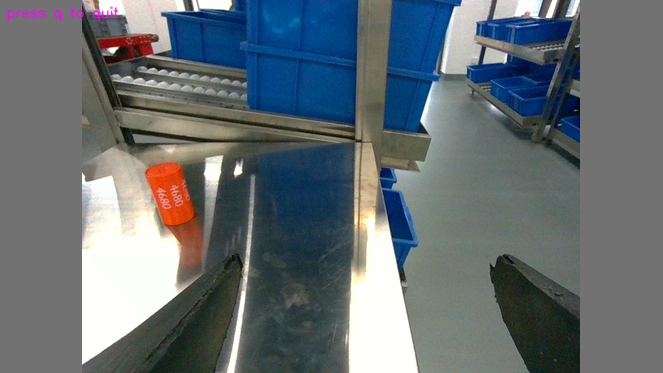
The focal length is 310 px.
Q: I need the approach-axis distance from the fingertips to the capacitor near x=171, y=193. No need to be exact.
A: 30 cm
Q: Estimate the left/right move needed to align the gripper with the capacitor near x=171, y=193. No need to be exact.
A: left 25 cm
